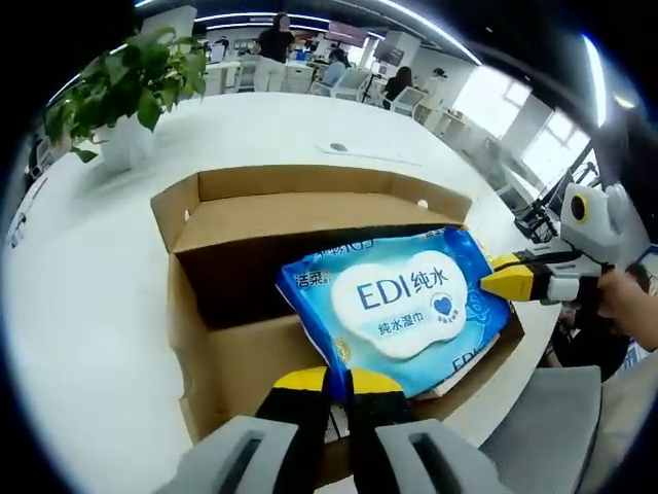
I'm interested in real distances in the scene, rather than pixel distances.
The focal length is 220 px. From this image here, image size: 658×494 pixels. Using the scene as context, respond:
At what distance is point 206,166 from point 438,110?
12.727ft

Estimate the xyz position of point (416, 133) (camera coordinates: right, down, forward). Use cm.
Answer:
(33.2, -57.8, 75.7)

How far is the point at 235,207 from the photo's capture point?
0.657ft

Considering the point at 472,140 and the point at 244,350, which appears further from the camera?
the point at 472,140

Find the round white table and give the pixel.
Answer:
(93,309)

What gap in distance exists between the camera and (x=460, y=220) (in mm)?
233

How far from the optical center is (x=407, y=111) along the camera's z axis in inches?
89.63

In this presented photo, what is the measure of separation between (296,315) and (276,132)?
1.412 ft

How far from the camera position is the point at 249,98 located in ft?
1.815

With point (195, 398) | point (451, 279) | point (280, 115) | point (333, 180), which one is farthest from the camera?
point (280, 115)

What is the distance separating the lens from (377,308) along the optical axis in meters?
0.128

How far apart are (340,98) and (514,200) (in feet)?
7.342

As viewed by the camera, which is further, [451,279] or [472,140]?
[472,140]

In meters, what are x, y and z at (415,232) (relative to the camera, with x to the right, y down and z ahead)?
(0.074, -0.035, 0.199)

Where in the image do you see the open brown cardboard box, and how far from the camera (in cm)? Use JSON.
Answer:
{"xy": [298, 221], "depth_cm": 16.8}

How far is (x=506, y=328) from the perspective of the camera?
0.180 m

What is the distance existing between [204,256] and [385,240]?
0.418 feet

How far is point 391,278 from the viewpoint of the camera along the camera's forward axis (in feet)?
0.461

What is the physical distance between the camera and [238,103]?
506mm
